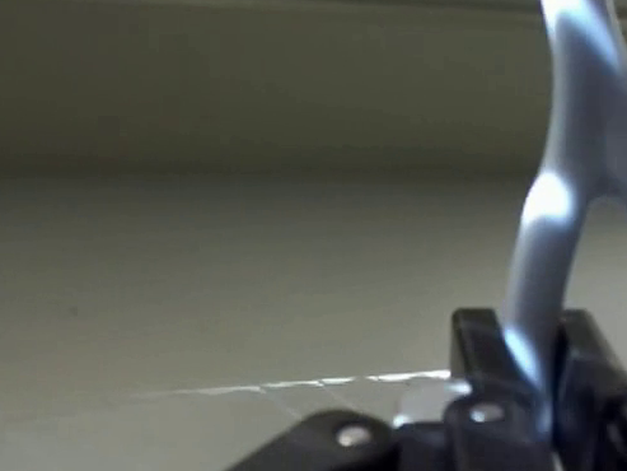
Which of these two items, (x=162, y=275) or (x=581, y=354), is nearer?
(x=581, y=354)

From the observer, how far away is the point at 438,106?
1.188 feet

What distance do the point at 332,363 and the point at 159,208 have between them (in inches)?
3.44

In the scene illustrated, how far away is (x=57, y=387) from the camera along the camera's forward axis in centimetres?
29.3

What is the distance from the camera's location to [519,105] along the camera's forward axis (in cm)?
37.0

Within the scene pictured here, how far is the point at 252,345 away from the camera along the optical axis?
0.317 metres

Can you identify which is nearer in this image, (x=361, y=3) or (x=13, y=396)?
(x=13, y=396)

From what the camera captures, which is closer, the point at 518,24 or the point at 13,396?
the point at 13,396

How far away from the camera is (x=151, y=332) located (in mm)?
313

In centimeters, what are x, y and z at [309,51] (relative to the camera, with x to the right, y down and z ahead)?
(-0.1, -6.4, 32.9)

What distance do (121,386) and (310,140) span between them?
0.121 meters

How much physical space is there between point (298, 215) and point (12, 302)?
0.109 metres

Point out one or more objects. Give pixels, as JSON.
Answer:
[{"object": "hanger", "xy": [603, 83]}]

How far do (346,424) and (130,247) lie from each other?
225mm

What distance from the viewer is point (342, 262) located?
350 millimetres

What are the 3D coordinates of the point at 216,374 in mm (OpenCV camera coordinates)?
(-32, 46, 307)

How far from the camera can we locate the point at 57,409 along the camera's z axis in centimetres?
28.8

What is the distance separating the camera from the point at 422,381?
0.323 metres
